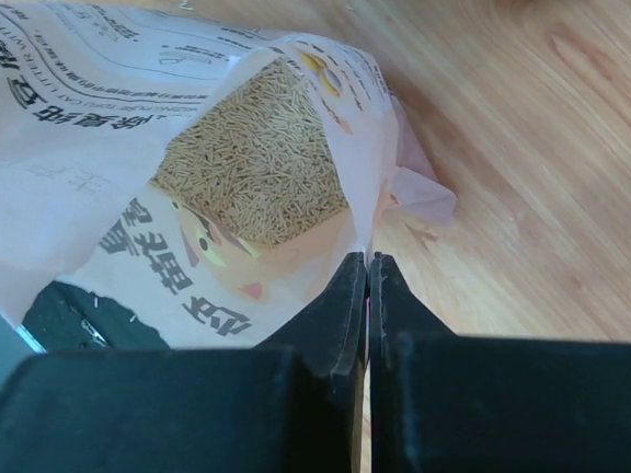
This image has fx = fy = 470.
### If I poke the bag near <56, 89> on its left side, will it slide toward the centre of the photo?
yes

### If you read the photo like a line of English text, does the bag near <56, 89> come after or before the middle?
before

